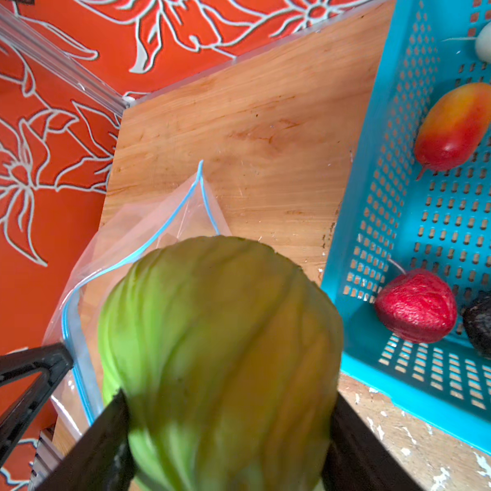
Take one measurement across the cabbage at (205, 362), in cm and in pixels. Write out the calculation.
True size ≈ 7.0 cm
Edge pixels: (102, 362), (339, 364)
Apparent size = √((339 − 102)² + (364 − 362)²) = 237 px
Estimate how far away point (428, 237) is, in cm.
27.5
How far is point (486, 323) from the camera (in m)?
0.21
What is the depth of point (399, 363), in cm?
20.4
